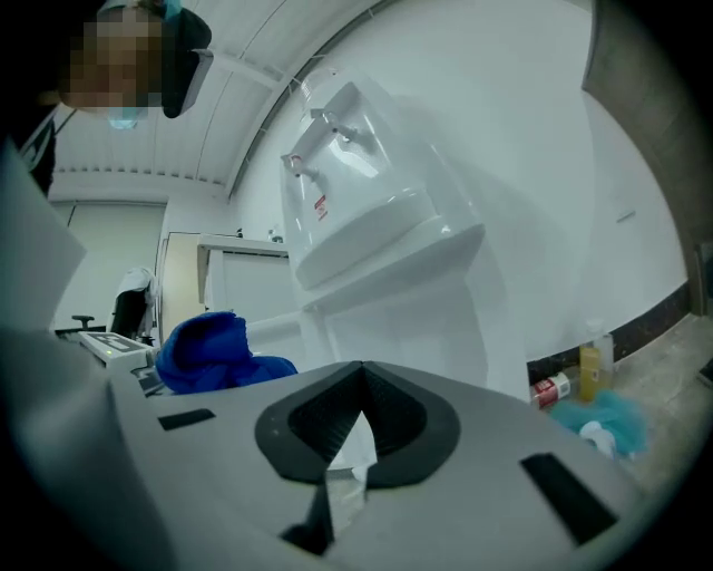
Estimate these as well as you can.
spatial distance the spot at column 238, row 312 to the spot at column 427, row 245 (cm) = 71.3
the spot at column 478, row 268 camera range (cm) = 14.4
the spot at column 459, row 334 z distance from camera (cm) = 16.2
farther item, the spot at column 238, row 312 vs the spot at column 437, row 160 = spot at column 238, row 312
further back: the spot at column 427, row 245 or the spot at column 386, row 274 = spot at column 386, row 274
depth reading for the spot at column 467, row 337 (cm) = 15.6
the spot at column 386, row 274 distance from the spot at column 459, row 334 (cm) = 10.3
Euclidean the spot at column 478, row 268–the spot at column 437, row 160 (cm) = 11.0
